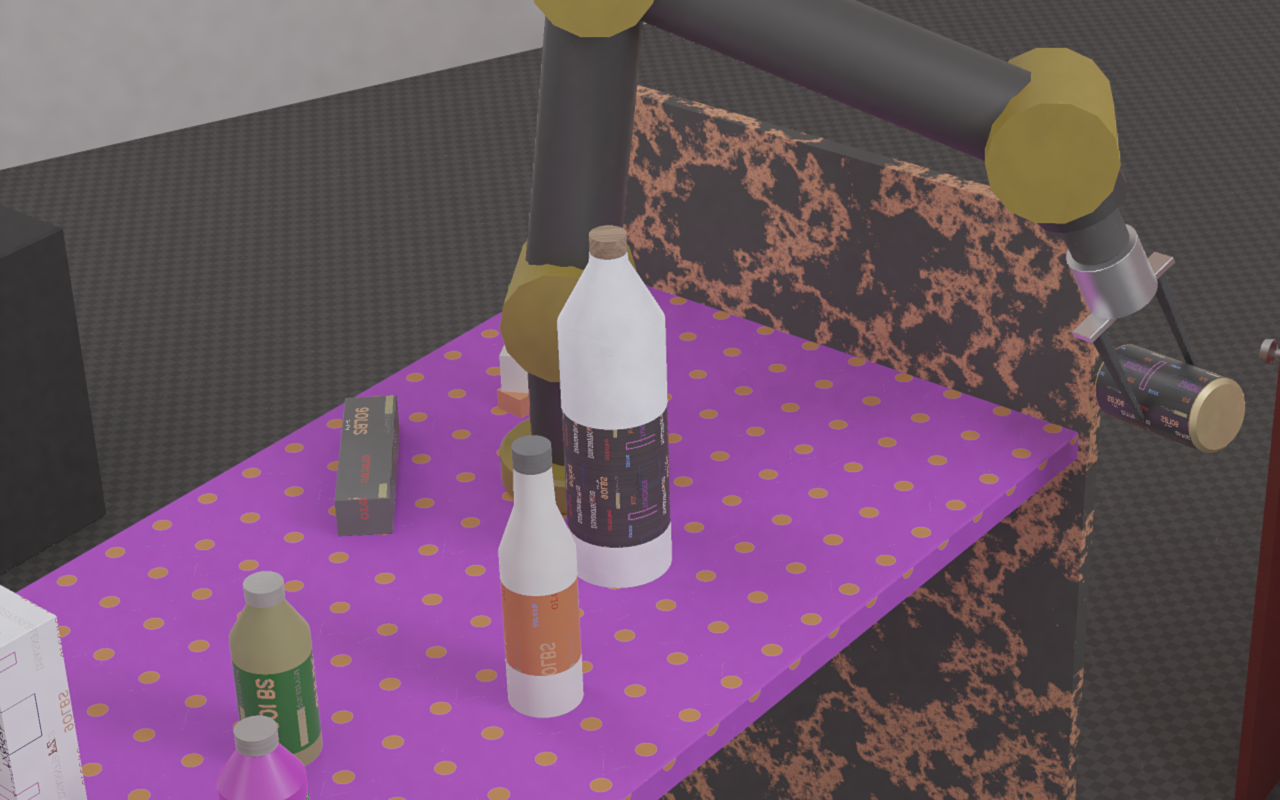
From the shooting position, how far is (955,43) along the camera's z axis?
211.7cm

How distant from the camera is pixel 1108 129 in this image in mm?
2061

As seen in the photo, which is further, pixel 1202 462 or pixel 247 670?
pixel 1202 462

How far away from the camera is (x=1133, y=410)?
7.455 ft

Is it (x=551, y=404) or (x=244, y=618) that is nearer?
(x=244, y=618)

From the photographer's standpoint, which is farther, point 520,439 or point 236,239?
point 236,239

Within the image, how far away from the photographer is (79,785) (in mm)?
1957

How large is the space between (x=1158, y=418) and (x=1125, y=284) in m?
0.142

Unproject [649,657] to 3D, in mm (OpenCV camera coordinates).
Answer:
(8, 209, 2150)

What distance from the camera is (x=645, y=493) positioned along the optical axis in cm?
220.2

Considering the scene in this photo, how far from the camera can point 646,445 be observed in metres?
2.180

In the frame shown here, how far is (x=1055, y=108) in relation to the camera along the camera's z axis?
81.00 inches

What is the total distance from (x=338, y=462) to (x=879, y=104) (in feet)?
1.960

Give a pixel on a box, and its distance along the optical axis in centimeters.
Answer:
(367,466), 235.1 centimeters

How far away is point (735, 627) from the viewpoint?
2184 mm

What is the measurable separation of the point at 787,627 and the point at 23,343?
1.619 m

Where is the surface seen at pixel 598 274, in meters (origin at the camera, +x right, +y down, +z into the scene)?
(-0.033, -0.101, 2.125)

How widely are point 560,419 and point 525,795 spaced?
1.410 feet
